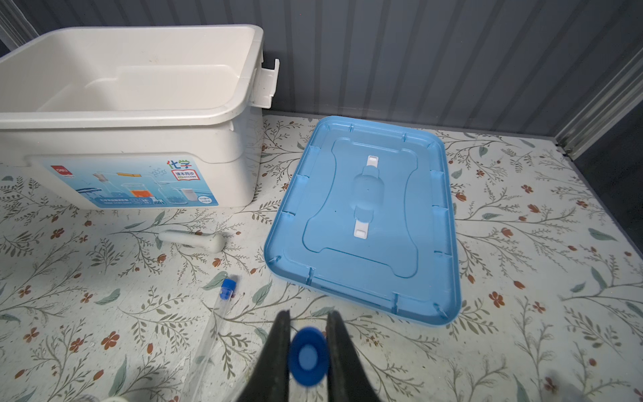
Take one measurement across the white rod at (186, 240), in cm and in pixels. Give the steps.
Physical size ≈ 9.6 cm
Endpoints: (159, 239), (225, 243)
Apparent size = √((225 - 159)² + (243 - 239)²) = 66 px
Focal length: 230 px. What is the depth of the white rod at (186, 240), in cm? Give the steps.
Depth = focal length × physical size / apparent size = 230 × 9.6 / 66 = 33.5 cm
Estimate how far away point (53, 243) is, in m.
0.324
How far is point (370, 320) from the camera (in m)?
0.262
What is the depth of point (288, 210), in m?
0.349
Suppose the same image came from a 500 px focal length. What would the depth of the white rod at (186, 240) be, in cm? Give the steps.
Depth = focal length × physical size / apparent size = 500 × 9.6 / 66 = 72.7 cm
